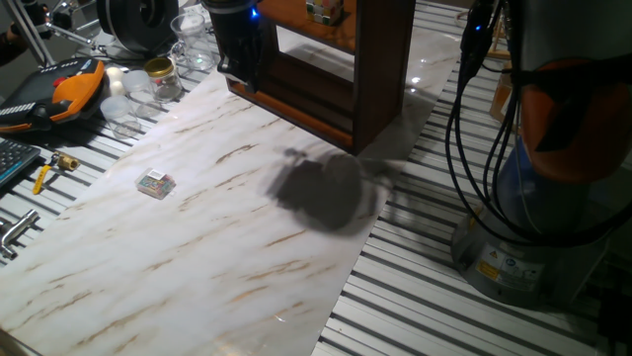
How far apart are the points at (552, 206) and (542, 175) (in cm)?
15.5
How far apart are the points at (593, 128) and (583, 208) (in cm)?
22.4
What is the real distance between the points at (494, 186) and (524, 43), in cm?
27.0
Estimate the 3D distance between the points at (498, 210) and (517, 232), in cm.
4.3
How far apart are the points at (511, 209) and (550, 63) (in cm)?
26.4
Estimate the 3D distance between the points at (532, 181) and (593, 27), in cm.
18.4
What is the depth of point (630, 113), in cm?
46.8
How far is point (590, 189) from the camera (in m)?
0.510
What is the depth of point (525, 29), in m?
0.485
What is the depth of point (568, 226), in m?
0.653
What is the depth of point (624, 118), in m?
0.468
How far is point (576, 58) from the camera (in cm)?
45.9
